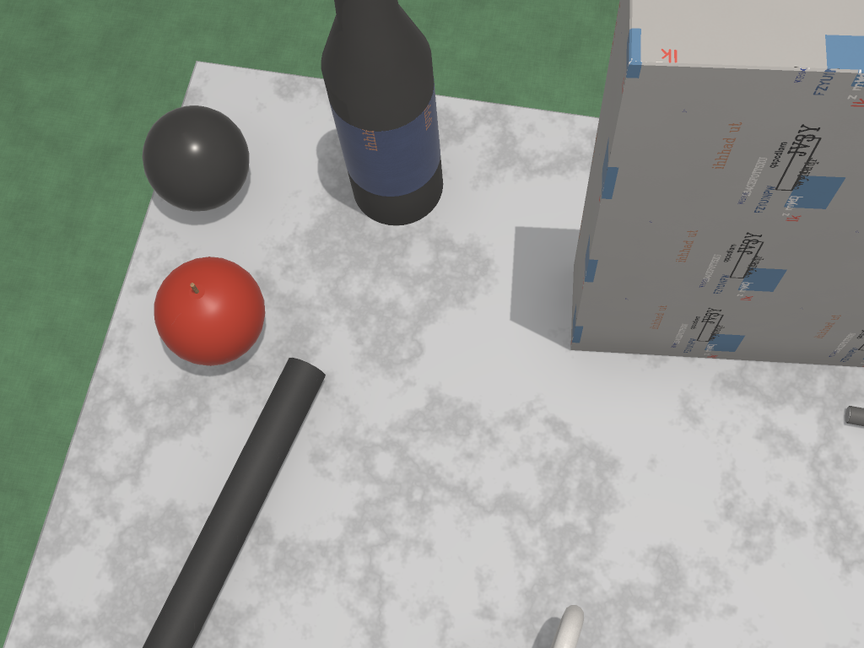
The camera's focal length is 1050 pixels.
Estimate the distance that separates the spot at pixel (392, 171) and the ball located at (196, 158). In millimetres, please. 123 millimeters
In this picture, how far from the camera is the spot at pixel (392, 171) (millimetres)? That's 617 millimeters.
what's the real distance the spot at pixel (751, 348) to the spot at pixel (834, 75)
In millimetres, please. Around 276 millimeters.
What's the distance from my viewpoint to the spot at pixel (339, 369) (millimetres)? About 649 millimeters from the camera.
